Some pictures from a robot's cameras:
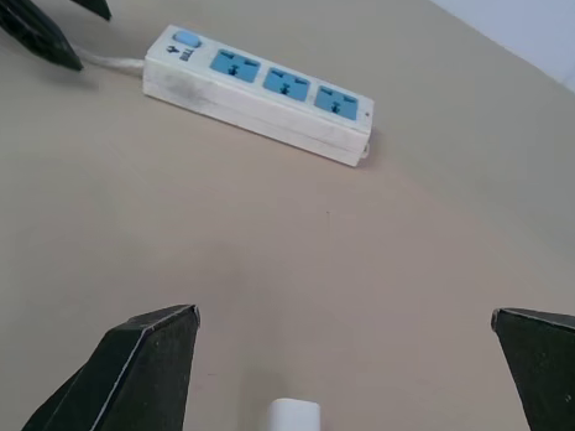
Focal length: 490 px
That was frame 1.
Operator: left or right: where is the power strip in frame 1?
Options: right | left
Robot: left
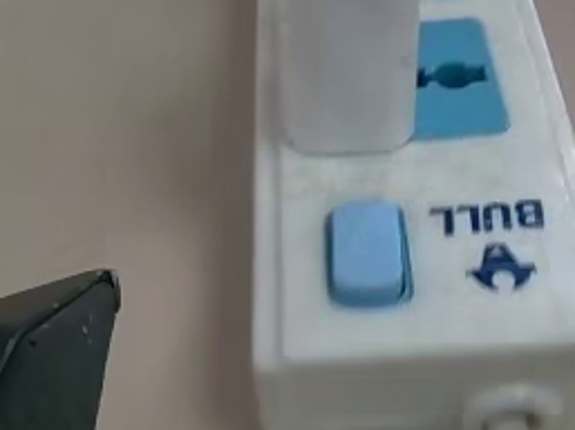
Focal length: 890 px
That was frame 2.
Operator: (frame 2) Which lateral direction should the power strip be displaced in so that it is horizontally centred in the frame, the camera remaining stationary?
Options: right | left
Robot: left
